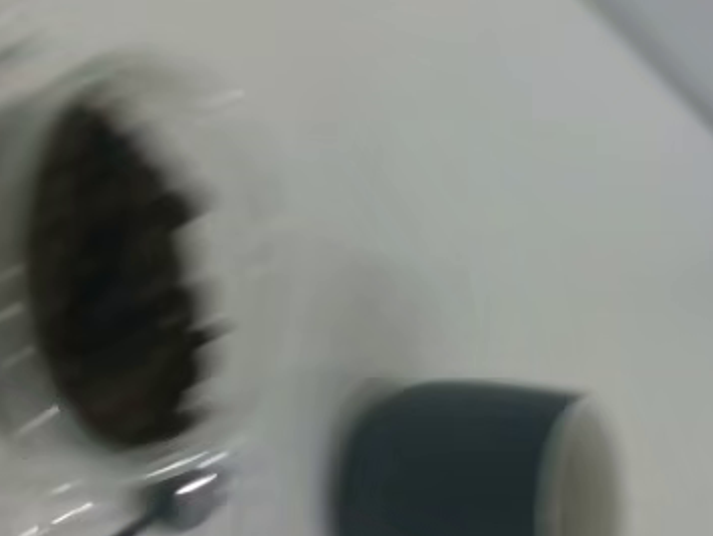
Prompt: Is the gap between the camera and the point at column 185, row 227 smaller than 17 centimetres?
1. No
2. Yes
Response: 1

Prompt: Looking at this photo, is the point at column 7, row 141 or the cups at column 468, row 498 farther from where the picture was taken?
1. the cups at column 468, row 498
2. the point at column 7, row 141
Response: 1

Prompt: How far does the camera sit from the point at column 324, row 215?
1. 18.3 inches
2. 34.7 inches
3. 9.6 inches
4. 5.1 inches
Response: 1

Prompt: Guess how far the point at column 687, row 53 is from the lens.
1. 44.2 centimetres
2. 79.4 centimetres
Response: 2

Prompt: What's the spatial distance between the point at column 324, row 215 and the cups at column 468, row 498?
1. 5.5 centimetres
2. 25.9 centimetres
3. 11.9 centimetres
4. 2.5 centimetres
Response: 3

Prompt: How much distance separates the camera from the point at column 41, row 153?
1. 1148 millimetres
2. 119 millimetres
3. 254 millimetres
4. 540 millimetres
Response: 3

